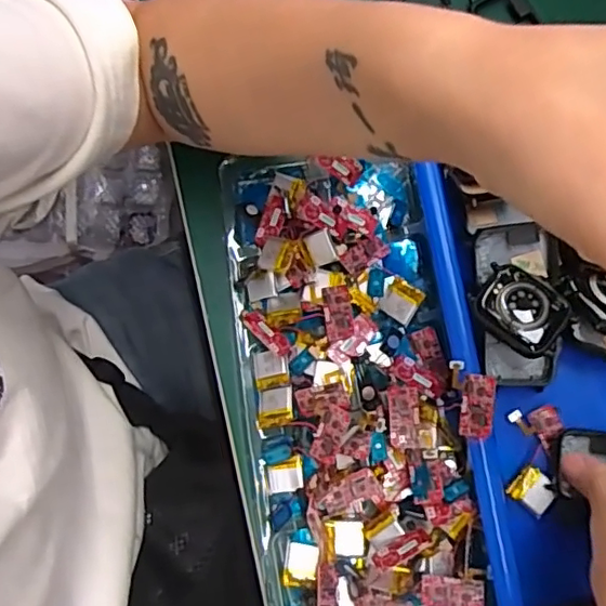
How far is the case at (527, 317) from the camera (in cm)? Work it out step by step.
Edges: (480, 289), (563, 332)
True size ≈ 4.5 cm
Size in pixels = √((563 − 480)² + (332 − 289)²) = 93 px
Focal length ≈ 620 px
Depth = focal length × true size / size in pixels = 620 × 4.5 / 93 = 30.0 cm
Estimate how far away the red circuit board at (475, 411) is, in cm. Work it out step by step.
Edges: (479, 374), (474, 440)
True size ≈ 3.1 cm
Size in pixels = √((479 − 474)² + (440 − 374)²) = 66 px
Depth = focal length × true size / size in pixels = 620 × 3.1 / 66 = 29.1 cm
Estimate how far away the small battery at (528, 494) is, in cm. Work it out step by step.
Edges: (515, 477), (551, 504)
True size ≈ 2.2 cm
Size in pixels = √((551 − 515)² + (504 − 477)²) = 45 px
Depth = focal length × true size / size in pixels = 620 × 2.2 / 45 = 30.3 cm
